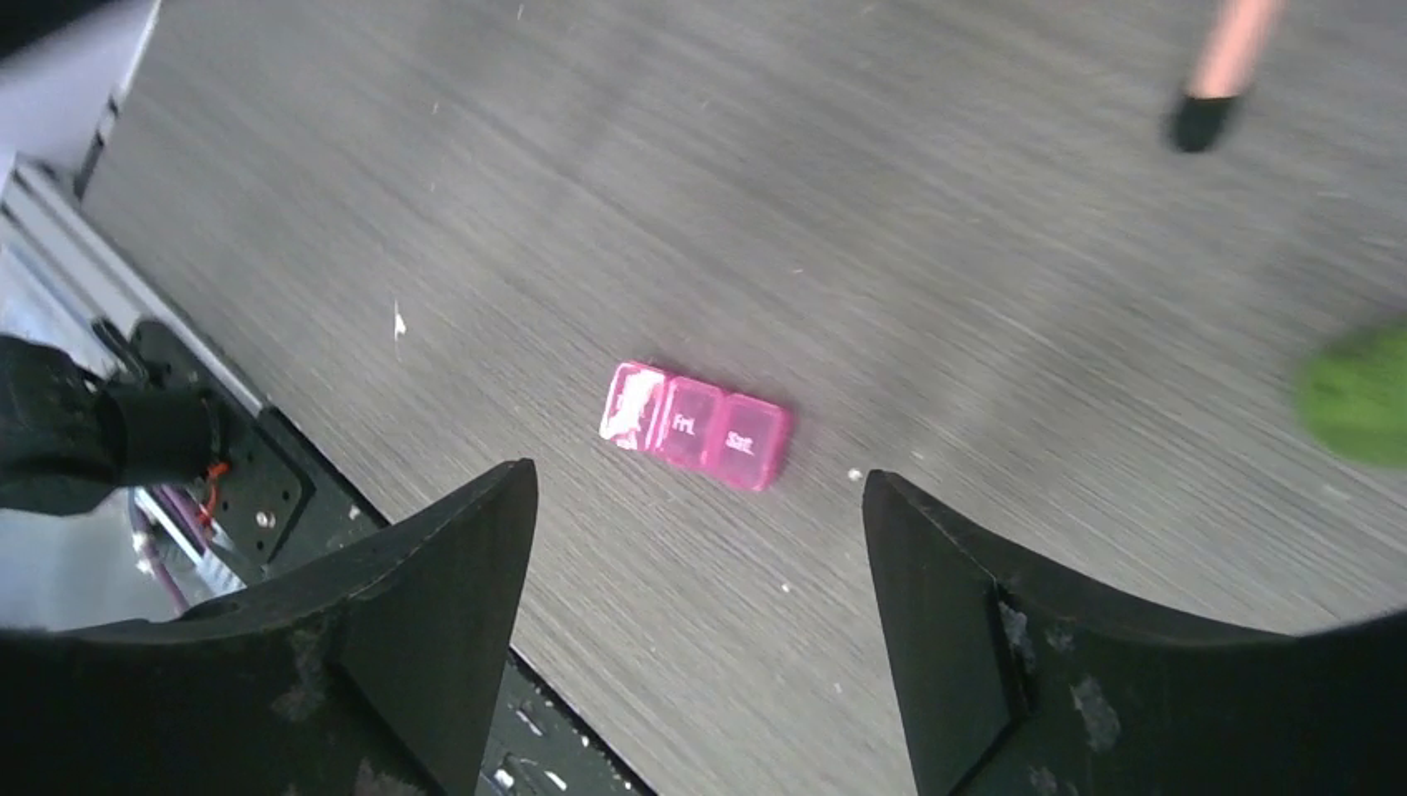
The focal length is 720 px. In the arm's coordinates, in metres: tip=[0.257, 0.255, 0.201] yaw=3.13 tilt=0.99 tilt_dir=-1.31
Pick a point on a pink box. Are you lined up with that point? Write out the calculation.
Pink box: pixel (754, 423)
Where the gripper would land if it went straight down: (857, 459)
Gap right in the image ≈ -0.040 m
Gap up in the image ≈ 0.016 m
Image right, in the arm's axes = (cos(yaw), sin(yaw)) = (cos(3.13), sin(3.13)) = (-1.000, 0.012)
Image up, in the arm's axes = (-sin(yaw), cos(yaw)) = (-0.012, -1.000)
Move = gap right * image right + gap up * image up = -0.040 * (-1.000, 0.012) + 0.016 * (-0.012, -1.000) = (0.040, -0.016) m
Goal = tip + move = (0.257, 0.255) + (0.040, -0.016) = (0.297, 0.239) m
Distance to move = sqrt(0.040^2 + (-0.016)^2) = 0.043 m
Lined up (within 0.02 m)? 0.043 >= 0.02, so no
